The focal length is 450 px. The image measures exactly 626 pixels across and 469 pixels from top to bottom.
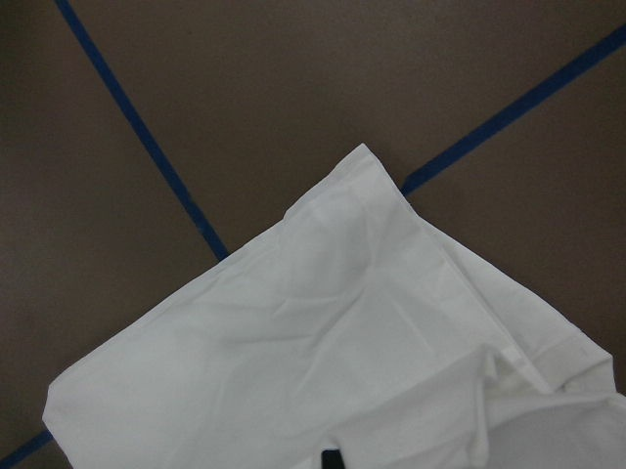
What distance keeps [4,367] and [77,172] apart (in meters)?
0.175

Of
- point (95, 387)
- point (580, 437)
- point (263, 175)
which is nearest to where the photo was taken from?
point (580, 437)

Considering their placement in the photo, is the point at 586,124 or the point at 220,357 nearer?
the point at 586,124

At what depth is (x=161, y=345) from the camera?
33.4 cm

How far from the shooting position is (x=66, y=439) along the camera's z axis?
347mm

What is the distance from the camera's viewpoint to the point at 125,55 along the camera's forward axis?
342 millimetres

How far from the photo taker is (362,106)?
11.81 inches

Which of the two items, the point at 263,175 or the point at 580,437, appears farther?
the point at 263,175

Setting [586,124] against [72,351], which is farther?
[72,351]

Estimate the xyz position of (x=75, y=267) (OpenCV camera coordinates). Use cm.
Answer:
(-18.7, 2.7, 35.4)

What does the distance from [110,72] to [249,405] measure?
10.61 inches

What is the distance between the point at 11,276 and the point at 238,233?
0.203 meters

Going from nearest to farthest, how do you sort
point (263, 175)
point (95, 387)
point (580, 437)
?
point (580, 437) < point (263, 175) < point (95, 387)

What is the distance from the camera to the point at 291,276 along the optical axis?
31.1 cm

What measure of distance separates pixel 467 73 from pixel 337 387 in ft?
0.721

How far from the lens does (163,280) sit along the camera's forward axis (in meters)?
0.335

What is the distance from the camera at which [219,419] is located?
0.323m

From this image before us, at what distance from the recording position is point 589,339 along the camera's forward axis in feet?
0.862

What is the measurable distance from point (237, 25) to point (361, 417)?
282 millimetres

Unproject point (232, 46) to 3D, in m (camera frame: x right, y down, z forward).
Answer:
(-0.058, -0.133, 0.322)

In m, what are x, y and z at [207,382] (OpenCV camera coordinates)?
(-0.077, 0.108, 0.326)

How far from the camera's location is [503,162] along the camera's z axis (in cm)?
27.9

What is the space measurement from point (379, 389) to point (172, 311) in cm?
15.7
